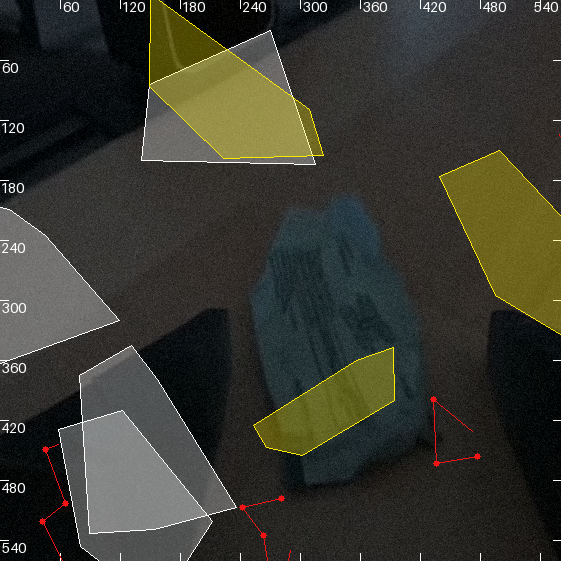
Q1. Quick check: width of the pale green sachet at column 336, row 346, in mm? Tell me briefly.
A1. I'd estimate 29 millimetres.

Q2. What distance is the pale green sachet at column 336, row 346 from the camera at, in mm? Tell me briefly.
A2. Depth: 107 millimetres.

